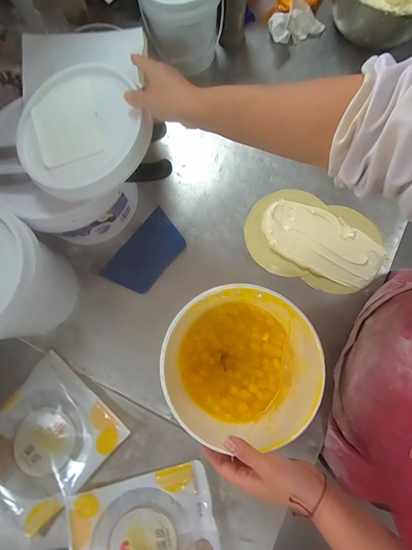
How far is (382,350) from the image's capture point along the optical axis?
13.81 inches

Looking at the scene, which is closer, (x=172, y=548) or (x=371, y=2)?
(x=172, y=548)

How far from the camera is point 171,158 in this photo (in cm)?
61.3

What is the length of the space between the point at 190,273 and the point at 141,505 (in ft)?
1.321

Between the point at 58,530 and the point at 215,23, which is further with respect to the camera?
the point at 215,23

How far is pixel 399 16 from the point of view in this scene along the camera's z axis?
0.543 m

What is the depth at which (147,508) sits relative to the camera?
0.472 meters

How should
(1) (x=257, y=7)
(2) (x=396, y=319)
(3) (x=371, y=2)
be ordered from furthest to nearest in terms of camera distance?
(1) (x=257, y=7) → (3) (x=371, y=2) → (2) (x=396, y=319)

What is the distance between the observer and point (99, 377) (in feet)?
1.727

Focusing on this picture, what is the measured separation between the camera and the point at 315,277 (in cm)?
54.9

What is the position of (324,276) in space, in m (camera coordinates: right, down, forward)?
(0.227, 0.002, 0.549)

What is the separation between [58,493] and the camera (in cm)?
48.1

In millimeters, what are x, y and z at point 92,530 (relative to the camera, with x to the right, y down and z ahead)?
(-181, 407, 459)

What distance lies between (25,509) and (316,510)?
45.9 centimetres

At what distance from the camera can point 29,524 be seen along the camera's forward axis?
0.466 m

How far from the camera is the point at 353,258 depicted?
555 millimetres

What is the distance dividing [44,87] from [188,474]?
660mm

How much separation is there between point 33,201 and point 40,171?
50 mm

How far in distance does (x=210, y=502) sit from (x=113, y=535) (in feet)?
0.535

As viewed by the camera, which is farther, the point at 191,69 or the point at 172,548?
the point at 191,69

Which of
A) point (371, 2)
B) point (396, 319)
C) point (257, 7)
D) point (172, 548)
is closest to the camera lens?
point (396, 319)

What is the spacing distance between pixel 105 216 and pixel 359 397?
18.29 inches

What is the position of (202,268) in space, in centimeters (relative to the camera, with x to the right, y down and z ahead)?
(-0.7, -1.4, 57.5)
